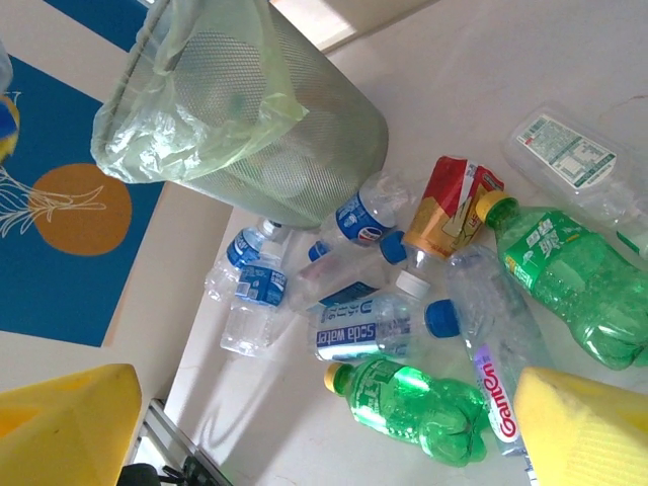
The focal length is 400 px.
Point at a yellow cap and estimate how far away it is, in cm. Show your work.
Location: (491, 197)
Endpoints: (477, 214), (501, 191)
Span in pixels = √((501 - 477)² + (214 - 191)²) = 33 px
Physical span ≈ 2.7 cm
Depth = focal length × physical span / span in pixels = 400 × 2.7 / 33 = 32.7 cm
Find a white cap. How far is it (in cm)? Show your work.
Location: (408, 282)
Endpoints: (398, 277), (426, 293)
Span in pixels = √((426 - 398)² + (293 - 277)²) = 32 px
Physical span ≈ 3.0 cm
Depth = focal length × physical span / span in pixels = 400 × 3.0 / 32 = 37.5 cm
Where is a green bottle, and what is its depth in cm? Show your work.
Location: (563, 262)
Endpoints: (542, 303), (604, 241)
Span in pixels = √((604 - 542)² + (303 - 241)²) = 88 px
Physical span ≈ 5.7 cm
Depth = focal length × physical span / span in pixels = 400 × 5.7 / 88 = 25.9 cm
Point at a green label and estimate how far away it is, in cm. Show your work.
Location: (530, 255)
Endpoints: (513, 276), (570, 219)
Span in pixels = √((570 - 513)² + (276 - 219)²) = 81 px
Physical span ≈ 5.5 cm
Depth = focal length × physical span / span in pixels = 400 × 5.5 / 81 = 27.2 cm
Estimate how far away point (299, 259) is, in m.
0.578
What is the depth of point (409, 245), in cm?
37.0
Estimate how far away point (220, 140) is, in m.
0.373
